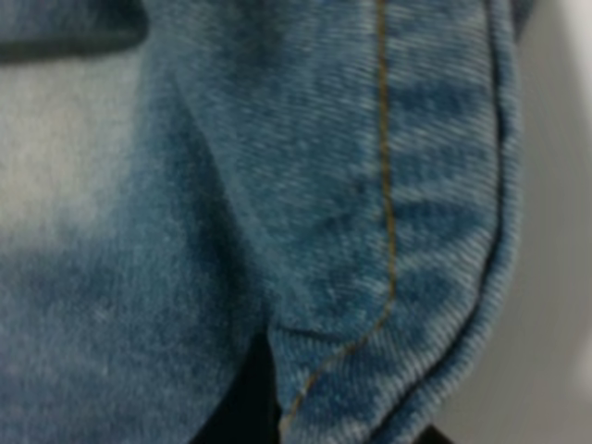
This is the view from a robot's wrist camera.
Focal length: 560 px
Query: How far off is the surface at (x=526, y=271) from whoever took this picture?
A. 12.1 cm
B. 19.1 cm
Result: A
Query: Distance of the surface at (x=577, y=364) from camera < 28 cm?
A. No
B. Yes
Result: B
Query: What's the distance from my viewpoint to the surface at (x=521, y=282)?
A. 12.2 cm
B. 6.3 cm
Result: A
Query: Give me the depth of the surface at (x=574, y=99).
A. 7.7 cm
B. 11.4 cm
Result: B
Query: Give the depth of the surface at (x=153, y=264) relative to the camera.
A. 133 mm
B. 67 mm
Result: A
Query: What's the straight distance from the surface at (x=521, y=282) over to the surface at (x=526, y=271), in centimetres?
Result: 0.3 cm.
